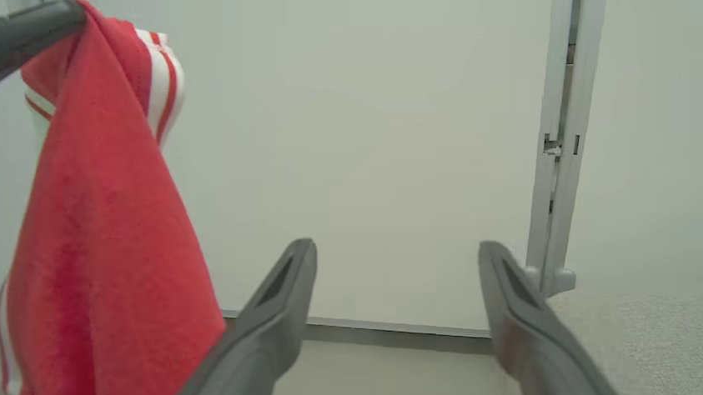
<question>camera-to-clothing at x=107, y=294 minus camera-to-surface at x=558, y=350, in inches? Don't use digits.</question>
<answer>Three inches.</answer>
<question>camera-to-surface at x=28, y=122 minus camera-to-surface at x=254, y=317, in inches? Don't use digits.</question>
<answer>Twenty-seven inches.</answer>
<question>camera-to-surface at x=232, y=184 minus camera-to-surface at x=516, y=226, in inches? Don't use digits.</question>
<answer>Five inches.</answer>
